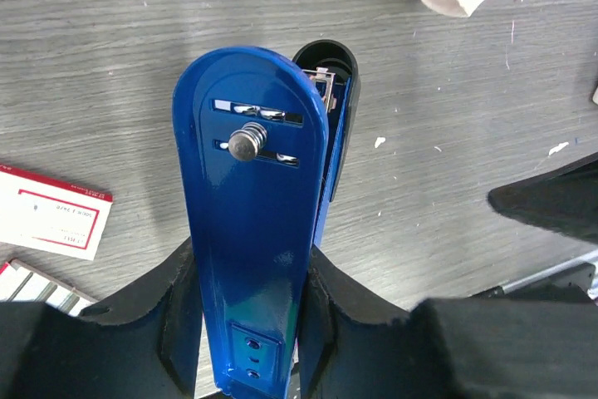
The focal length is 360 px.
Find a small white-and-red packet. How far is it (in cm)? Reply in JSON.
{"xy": [31, 211], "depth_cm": 19.8}
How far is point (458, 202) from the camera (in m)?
0.34
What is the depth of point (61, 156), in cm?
20.6
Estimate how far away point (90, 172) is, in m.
0.21
